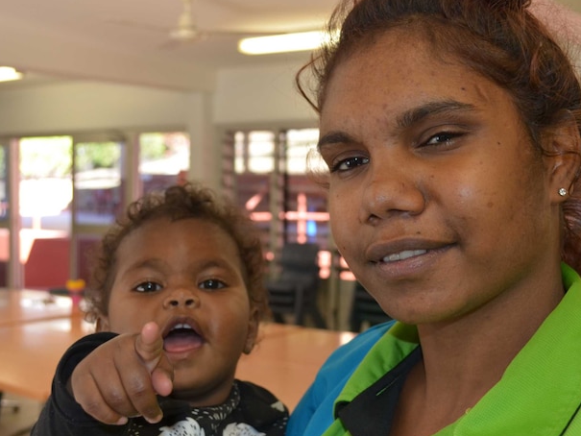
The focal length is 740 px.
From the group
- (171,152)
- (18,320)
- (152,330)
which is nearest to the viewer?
(152,330)

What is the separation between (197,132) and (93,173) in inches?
70.4

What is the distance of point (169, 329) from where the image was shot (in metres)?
1.40

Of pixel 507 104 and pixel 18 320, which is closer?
pixel 507 104

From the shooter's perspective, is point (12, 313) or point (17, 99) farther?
point (17, 99)

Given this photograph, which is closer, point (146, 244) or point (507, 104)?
point (507, 104)

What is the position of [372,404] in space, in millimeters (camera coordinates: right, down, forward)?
(112, 257, 1006)

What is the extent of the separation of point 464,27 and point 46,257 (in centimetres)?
1049

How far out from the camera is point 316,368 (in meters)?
3.07

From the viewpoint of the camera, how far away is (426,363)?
3.30ft

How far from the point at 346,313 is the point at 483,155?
7.03 m

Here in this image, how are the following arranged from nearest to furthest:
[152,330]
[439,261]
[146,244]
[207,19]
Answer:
[439,261] → [152,330] → [146,244] → [207,19]

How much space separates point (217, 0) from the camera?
5.31 meters

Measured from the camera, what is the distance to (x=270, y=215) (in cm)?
817

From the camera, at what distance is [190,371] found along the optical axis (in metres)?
1.38

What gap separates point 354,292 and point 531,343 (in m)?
6.04

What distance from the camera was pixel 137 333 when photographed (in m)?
1.03

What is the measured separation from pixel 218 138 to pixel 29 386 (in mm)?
5967

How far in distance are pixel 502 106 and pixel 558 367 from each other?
0.96 feet

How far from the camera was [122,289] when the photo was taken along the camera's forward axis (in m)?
1.47

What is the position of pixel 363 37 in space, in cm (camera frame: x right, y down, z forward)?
(9, -22, 91)

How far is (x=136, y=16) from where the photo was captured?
5.89 meters

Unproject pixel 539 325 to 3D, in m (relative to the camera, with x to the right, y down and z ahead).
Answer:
(0.31, 0.13, 0.90)
